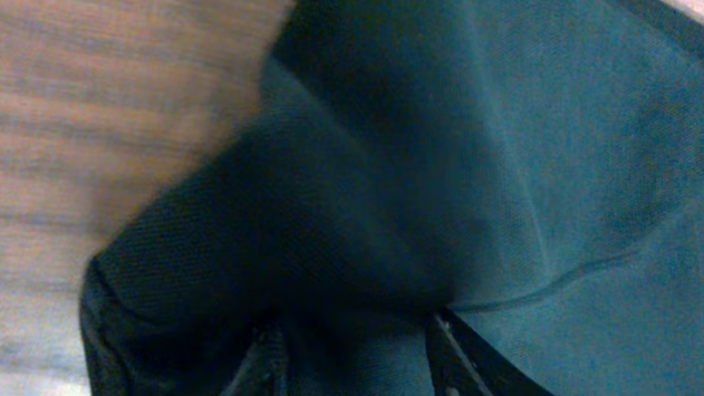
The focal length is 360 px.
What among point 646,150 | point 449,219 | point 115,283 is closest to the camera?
point 115,283

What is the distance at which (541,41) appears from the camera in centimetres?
10.9

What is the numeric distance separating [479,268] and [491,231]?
12 mm

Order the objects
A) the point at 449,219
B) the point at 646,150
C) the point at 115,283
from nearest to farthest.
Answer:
the point at 115,283 < the point at 449,219 < the point at 646,150

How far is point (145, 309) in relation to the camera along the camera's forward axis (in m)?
0.09

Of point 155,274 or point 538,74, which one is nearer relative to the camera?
point 155,274

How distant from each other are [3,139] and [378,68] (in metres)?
0.09

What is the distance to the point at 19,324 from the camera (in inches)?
3.22

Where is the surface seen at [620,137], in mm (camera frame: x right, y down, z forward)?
(94, -21, 124)

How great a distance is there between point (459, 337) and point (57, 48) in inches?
4.30

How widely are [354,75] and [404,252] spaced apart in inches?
1.95

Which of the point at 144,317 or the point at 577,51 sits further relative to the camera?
the point at 577,51

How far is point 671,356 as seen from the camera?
0.14 metres

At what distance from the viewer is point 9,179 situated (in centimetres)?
8.0

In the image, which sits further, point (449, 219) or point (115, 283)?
point (449, 219)

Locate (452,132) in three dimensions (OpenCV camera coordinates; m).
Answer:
(0.029, -0.019, 0.103)

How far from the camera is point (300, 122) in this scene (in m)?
0.09

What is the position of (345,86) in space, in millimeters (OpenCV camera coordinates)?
(-2, -29, 94)

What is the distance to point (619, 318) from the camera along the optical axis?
0.430ft

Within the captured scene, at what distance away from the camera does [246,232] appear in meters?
0.09

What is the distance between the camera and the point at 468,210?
0.348 ft

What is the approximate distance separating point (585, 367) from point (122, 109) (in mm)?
169

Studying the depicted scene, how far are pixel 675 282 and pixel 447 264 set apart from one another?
0.11 meters
